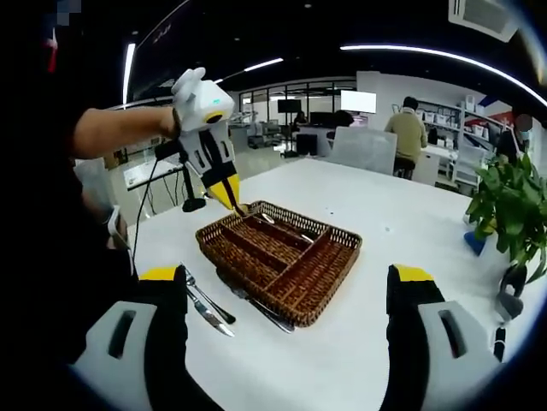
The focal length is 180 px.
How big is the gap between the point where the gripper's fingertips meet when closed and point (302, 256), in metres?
0.25

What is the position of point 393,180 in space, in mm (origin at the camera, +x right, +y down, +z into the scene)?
(643, -63, 909)

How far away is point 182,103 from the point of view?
182 millimetres

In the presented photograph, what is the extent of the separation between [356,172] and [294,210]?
58.4 centimetres

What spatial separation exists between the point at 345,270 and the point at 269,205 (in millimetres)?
323

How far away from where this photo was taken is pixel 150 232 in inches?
19.18

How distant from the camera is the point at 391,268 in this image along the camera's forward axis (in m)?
0.09

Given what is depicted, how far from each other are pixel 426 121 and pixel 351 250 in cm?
499.8

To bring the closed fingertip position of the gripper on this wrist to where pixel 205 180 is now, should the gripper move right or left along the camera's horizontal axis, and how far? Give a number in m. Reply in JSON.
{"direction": "left", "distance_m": 0.121}

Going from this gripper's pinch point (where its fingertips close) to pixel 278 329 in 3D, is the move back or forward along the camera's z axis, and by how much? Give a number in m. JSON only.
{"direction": "forward", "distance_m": 0.117}

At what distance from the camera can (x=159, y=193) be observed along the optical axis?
8.775 ft

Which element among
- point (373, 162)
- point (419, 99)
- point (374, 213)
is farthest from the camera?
point (419, 99)

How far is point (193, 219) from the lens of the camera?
0.58 m

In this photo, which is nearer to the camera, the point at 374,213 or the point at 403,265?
the point at 403,265

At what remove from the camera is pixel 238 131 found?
16.187 feet

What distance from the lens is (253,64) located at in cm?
407.1

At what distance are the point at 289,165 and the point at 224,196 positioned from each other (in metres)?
0.92

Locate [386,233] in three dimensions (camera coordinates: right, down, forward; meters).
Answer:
(0.336, 0.136, 0.504)

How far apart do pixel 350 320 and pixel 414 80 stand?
5.42 meters

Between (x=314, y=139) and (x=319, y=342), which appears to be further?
(x=314, y=139)

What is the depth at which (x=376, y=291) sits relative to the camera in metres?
0.31

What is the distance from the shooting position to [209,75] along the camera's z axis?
4408mm

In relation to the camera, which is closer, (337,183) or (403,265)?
(403,265)

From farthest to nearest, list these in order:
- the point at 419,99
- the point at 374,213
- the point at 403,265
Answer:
the point at 419,99, the point at 374,213, the point at 403,265

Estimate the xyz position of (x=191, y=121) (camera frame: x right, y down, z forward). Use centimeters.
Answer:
(-11.4, -8.8, 19.4)

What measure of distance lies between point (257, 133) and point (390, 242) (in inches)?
214.80

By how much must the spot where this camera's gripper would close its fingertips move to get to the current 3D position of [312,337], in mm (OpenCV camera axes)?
(38, 190, 98)
